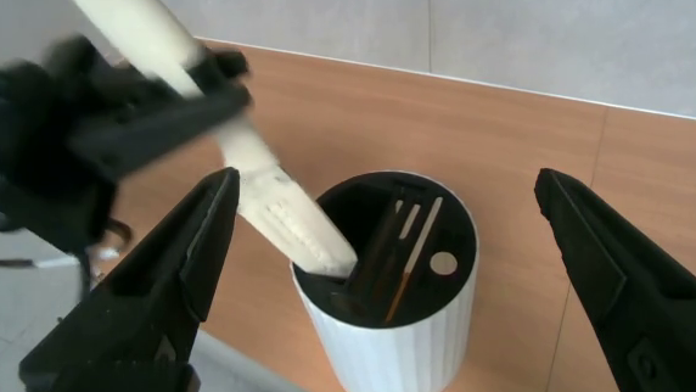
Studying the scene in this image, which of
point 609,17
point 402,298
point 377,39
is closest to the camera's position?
point 402,298

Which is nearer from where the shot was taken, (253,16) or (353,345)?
(353,345)

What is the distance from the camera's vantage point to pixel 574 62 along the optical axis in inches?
24.41

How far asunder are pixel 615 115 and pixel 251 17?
0.777 meters

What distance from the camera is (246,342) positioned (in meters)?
0.495

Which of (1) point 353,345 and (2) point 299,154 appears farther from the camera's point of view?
(2) point 299,154

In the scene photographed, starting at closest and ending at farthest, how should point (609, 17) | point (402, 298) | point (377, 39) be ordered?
point (402, 298), point (609, 17), point (377, 39)

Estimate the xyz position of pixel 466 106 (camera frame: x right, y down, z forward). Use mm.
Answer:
(219, -165, 720)

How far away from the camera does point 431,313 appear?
10.96 inches

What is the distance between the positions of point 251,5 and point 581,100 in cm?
71.2

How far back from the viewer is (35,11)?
2.776 ft

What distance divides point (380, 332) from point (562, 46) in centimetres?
56.9

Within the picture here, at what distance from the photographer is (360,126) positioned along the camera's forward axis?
75.9 cm

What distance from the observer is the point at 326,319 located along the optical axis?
0.969 feet

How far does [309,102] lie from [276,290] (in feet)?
1.414

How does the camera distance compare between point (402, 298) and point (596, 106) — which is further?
point (596, 106)

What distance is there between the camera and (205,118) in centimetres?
19.2

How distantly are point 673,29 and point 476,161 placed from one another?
0.318m

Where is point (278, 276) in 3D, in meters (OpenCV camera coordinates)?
(-0.096, 0.112, 0.552)

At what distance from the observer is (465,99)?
2.392ft

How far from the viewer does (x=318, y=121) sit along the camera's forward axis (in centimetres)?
79.4

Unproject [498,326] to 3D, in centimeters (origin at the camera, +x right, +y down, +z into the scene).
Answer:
(17.3, 15.1, 45.2)

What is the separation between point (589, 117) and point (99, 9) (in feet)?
2.256
